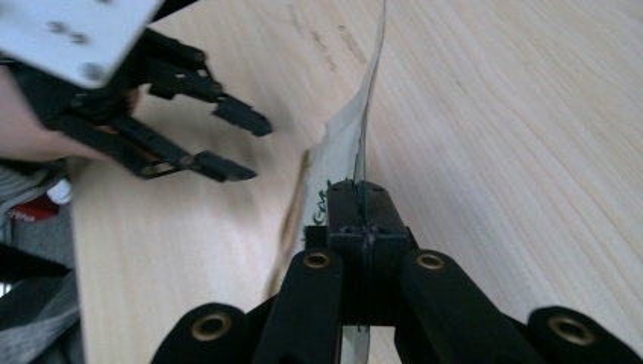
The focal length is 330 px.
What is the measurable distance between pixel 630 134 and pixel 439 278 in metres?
0.247

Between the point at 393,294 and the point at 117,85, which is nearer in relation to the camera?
the point at 393,294

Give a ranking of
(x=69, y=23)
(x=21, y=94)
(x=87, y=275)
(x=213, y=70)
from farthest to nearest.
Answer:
(x=213, y=70) > (x=87, y=275) > (x=21, y=94) > (x=69, y=23)

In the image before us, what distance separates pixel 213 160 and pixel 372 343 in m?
0.157

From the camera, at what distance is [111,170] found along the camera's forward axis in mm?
297

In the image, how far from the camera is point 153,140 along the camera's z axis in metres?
0.198

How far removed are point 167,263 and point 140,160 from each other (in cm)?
9.7

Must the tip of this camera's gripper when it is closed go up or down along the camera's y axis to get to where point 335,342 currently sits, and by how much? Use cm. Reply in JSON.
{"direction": "down", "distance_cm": 1.8}

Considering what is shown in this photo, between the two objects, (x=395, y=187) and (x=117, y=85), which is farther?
(x=395, y=187)

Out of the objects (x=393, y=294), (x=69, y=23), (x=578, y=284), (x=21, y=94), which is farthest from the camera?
(x=578, y=284)

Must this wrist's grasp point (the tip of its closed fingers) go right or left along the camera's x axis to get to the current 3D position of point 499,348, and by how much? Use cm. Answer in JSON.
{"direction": "right", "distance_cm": 1.8}

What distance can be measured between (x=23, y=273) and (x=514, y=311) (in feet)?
1.866

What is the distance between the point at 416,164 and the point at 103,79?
0.196m

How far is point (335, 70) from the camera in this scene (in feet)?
0.937

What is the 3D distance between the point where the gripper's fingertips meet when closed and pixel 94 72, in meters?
0.121

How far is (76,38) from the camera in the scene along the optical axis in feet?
0.449

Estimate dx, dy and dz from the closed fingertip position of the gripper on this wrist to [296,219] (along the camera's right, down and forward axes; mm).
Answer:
(-27, 22, 136)

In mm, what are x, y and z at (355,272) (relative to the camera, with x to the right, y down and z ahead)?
(8, 22, 80)

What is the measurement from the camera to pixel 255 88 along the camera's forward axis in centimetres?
29.7

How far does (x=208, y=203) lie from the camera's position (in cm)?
26.7

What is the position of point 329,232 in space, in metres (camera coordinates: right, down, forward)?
(0.002, 0.012, 0.081)

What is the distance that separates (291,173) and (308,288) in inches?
7.91

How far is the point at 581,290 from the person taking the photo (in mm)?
198

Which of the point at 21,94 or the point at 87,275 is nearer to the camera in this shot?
the point at 21,94

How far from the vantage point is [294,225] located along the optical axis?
24.7cm

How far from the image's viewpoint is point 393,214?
88mm

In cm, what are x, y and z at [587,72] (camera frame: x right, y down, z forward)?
(19.6, -8.1, 24.1)
